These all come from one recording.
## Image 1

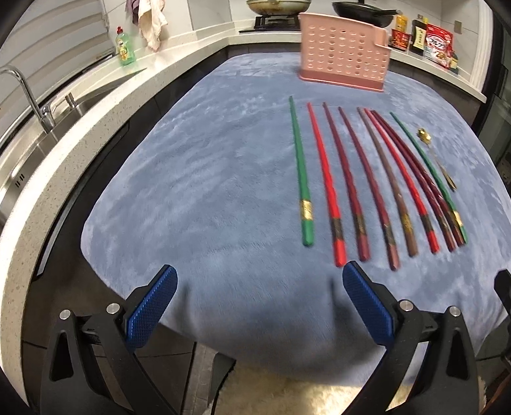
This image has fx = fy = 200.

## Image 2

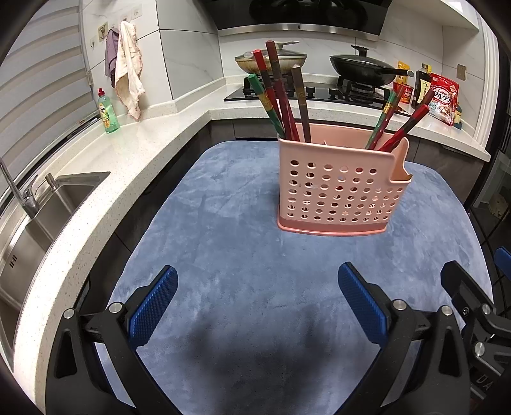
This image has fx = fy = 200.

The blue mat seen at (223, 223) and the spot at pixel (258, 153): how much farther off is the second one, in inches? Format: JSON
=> {"estimate_in": 5.8}
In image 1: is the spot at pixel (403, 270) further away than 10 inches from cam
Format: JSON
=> {"estimate": false}
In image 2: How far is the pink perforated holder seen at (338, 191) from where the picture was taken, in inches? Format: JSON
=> {"estimate_in": 8.8}
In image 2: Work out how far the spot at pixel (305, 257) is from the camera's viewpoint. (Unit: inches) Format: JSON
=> {"estimate_in": 10.1}
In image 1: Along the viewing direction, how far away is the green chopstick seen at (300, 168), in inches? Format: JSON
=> {"estimate_in": 7.5}
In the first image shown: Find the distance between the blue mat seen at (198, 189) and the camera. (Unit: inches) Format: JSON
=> {"estimate_in": 7.5}
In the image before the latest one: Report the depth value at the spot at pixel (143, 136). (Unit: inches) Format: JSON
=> {"estimate_in": 13.1}
